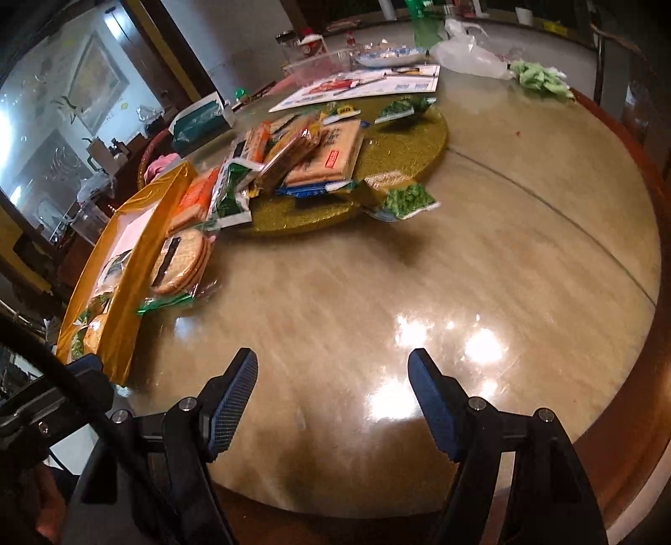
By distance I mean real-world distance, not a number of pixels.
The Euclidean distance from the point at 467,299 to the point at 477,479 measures 12.8 centimeters.
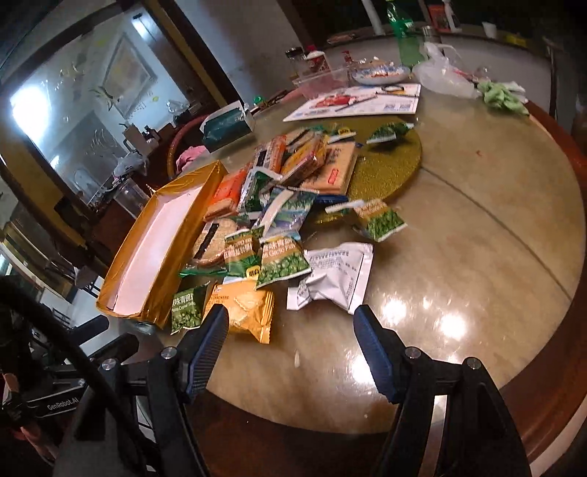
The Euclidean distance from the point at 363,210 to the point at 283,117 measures 51.8 centimeters.
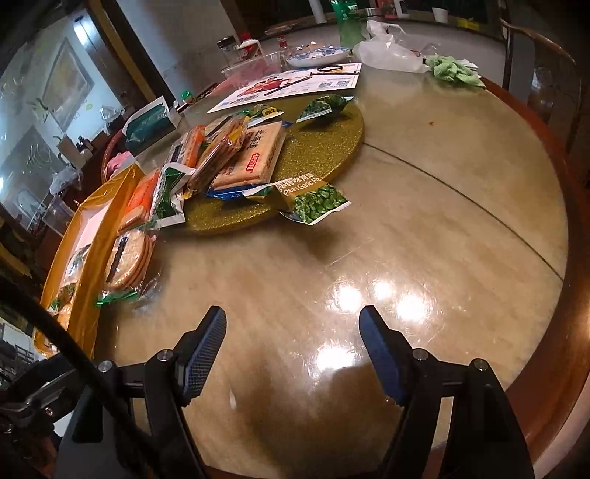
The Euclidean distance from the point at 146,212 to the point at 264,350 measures 20.3 centimeters.
